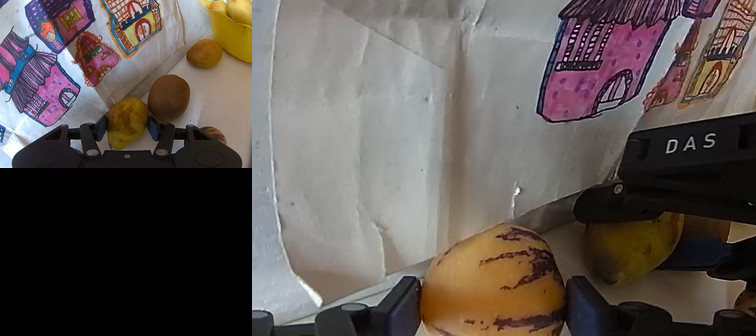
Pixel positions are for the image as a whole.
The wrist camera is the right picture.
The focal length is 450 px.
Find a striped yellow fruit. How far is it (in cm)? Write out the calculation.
Location: (493, 292)
Edge pixels: (428, 331), (559, 270)
Apparent size = sqrt((559 - 428)^2 + (331 - 270)^2) = 145 px
Actual size ≈ 4.7 cm
Depth = focal length * actual size / apparent size = 450 * 4.7 / 145 = 14.6 cm
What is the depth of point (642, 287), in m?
0.24
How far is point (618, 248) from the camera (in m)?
0.21
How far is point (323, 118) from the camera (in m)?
0.10
